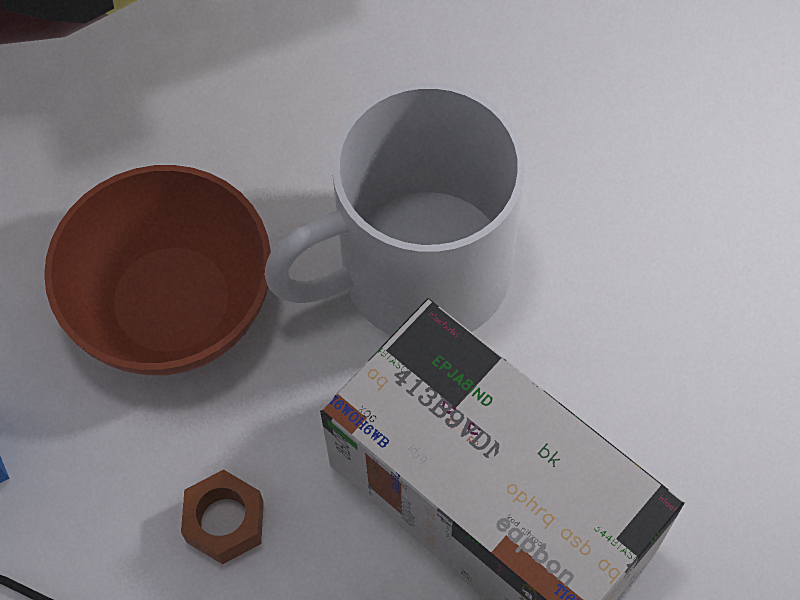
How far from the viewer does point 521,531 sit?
56.4cm

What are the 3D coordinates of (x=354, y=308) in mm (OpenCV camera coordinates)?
(-21, 4, 683)

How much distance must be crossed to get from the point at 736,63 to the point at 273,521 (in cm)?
31.8

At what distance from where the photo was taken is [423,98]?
62.6 centimetres

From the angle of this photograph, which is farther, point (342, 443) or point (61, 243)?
point (61, 243)

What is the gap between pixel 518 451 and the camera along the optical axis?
1.894 feet

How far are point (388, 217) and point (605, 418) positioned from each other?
13.7cm

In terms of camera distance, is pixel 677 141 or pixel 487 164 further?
pixel 677 141

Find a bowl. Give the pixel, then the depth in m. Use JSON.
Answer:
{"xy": [158, 269], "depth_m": 0.688}

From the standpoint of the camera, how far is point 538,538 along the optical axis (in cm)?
56.3

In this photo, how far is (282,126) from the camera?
2.369ft

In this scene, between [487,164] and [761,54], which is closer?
[487,164]

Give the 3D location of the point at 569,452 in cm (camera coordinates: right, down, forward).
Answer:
(6.6, 5.9, 57.7)

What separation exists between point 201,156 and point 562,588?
0.285m

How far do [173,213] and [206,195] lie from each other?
0.021 m

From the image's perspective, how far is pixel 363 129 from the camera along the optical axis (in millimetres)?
625

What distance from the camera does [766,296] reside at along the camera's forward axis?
0.683 meters

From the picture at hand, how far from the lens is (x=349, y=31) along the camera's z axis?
29.29 inches
